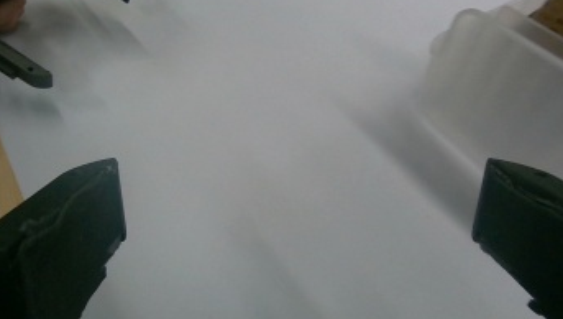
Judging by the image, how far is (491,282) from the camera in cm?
19.5

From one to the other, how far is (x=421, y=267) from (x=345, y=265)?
41 millimetres

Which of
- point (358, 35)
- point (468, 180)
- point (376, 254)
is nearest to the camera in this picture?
point (376, 254)

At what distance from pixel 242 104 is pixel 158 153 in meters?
0.070

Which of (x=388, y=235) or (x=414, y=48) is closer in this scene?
(x=388, y=235)

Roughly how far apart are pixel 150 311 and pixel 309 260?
0.290 feet

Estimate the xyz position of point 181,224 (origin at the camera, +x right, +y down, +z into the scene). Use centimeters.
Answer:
(-6.0, 3.8, 21.1)

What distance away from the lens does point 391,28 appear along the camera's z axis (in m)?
0.310

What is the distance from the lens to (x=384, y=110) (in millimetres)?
259

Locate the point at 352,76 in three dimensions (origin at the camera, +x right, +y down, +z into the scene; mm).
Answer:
(55, -65, 279)

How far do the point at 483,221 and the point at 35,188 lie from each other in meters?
0.247

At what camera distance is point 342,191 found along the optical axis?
0.735 feet

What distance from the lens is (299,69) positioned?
11.11 inches

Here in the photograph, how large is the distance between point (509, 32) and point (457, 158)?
9.3 cm

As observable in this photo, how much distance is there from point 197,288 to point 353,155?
126 millimetres

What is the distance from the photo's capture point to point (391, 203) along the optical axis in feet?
0.721

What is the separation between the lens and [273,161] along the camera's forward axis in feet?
0.771

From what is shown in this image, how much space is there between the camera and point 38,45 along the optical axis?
0.296 meters

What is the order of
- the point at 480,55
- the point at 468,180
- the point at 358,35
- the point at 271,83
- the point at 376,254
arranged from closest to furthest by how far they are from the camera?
the point at 480,55 < the point at 376,254 < the point at 468,180 < the point at 271,83 < the point at 358,35

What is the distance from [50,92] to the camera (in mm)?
267

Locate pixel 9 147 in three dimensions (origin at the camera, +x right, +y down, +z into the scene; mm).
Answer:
(-190, -9, 239)

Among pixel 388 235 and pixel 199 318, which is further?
pixel 388 235

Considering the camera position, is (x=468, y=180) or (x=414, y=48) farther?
(x=414, y=48)
